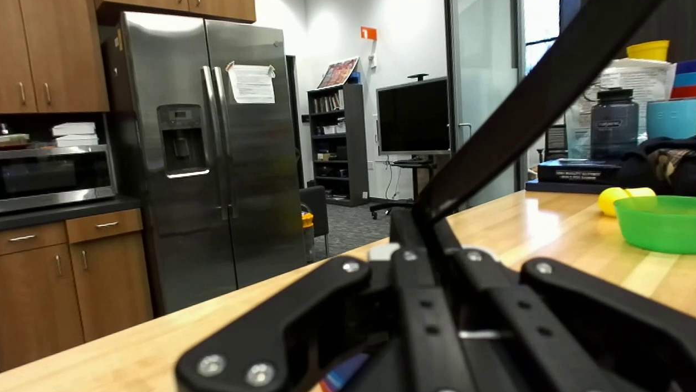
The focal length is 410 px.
[INFO] camera range to the spot at pixel (154, 221): 2.18 metres
[INFO] sensor-to-spot at pixel (58, 238) distance: 2.05 metres
[INFO] real distance the spot at pixel (91, 188) to the spot at pixel (633, 132): 2.60 metres
[INFO] the spot at pixel (154, 221) to the spot at pixel (58, 238) dist: 0.45 metres
[INFO] camera-to-spot at pixel (91, 188) distance: 2.39 metres
